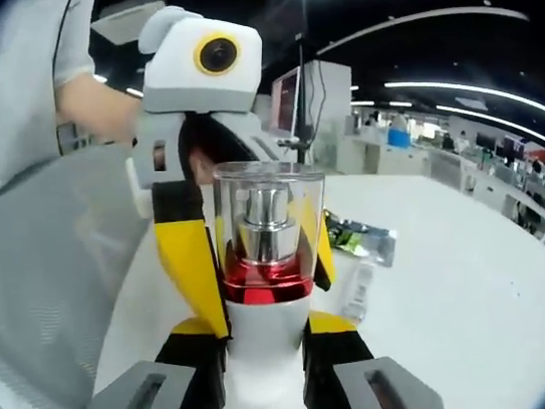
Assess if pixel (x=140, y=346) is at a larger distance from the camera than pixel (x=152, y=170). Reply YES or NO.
YES.

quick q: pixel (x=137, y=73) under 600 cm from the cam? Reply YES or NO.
YES.

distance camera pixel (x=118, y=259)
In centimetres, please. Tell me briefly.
Depth: 27.5 cm.

